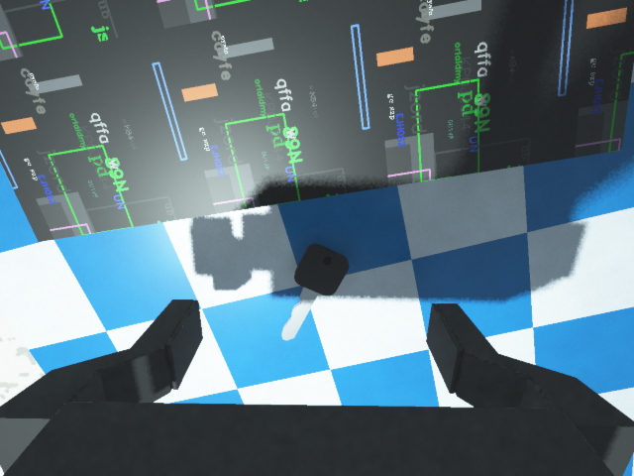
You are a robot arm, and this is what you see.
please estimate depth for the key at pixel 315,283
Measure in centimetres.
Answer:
Approx. 15.6 centimetres.
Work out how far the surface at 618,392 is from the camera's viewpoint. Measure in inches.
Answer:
Approx. 7.1 inches.
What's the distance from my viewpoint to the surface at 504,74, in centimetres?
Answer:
Approx. 10.3 centimetres.
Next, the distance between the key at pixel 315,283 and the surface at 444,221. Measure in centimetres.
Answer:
Approx. 6.2 centimetres.
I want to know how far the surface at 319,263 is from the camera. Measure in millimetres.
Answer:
Approx. 153 millimetres.
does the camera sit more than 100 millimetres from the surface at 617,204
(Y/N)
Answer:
Y.
